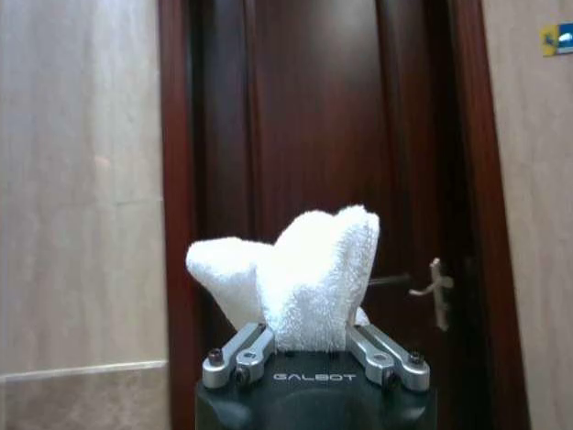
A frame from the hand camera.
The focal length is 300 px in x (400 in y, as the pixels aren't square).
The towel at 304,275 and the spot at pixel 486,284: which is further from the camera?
It's the spot at pixel 486,284.
